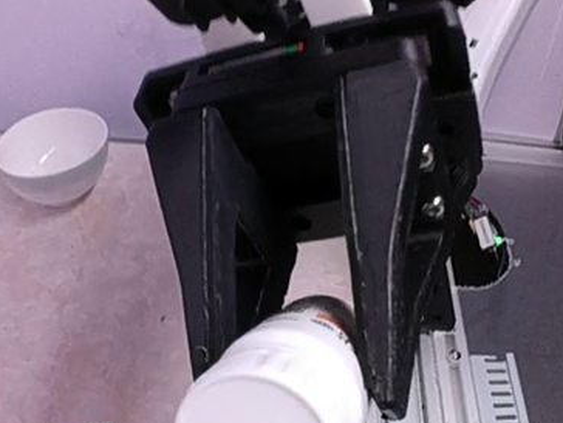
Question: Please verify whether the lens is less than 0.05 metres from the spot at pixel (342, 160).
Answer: No

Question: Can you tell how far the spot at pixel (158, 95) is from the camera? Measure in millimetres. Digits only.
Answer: 159

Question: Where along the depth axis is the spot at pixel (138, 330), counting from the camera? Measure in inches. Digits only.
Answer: 17.0

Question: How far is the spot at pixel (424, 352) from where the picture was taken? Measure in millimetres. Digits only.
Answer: 422

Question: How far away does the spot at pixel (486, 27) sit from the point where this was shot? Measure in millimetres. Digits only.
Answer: 366

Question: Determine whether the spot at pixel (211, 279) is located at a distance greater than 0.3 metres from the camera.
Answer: No

